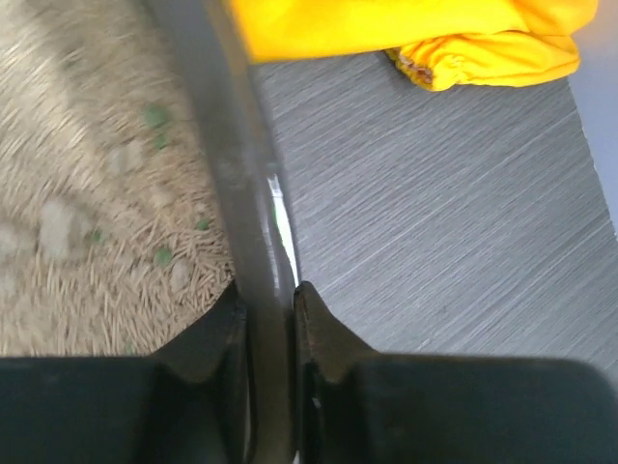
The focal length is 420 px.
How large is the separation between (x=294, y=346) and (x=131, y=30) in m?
0.148

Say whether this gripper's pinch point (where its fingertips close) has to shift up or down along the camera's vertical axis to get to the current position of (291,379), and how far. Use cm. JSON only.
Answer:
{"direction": "down", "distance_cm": 2.0}

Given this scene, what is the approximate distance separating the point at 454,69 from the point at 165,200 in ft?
0.544

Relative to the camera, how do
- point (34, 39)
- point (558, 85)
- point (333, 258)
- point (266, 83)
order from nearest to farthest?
point (34, 39) < point (266, 83) < point (333, 258) < point (558, 85)

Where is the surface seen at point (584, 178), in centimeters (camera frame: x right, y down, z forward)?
(19.9, -3.9, 31.4)

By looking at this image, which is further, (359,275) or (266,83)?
(359,275)

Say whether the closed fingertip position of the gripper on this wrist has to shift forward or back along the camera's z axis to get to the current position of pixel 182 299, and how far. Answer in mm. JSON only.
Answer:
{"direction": "forward", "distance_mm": 39}

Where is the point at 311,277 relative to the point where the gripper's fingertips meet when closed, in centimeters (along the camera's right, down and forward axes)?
(1.4, 0.6, 9.0)

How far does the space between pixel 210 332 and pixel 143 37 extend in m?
0.141

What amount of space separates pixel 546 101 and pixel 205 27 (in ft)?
0.865

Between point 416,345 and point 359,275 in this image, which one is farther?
point 416,345

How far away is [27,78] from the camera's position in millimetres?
164

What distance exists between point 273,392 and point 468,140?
0.219 m

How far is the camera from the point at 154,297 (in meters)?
0.185

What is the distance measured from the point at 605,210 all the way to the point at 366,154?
0.685 ft

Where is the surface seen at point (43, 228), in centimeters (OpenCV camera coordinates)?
(-11.4, -0.1, 17.1)

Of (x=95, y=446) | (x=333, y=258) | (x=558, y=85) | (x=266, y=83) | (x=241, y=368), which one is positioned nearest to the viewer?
(x=95, y=446)

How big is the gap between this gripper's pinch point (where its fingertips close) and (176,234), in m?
0.061

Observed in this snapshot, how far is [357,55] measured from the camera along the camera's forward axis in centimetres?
23.6

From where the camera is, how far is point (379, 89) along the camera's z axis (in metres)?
0.243

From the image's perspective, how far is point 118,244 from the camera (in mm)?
179

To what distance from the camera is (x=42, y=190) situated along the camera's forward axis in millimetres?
169

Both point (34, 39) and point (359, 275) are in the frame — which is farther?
point (359, 275)

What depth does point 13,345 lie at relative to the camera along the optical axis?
0.170 meters

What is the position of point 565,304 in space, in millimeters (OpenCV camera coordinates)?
(189, 54, 320)

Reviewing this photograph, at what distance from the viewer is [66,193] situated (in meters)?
0.172

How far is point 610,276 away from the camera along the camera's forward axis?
1.104ft
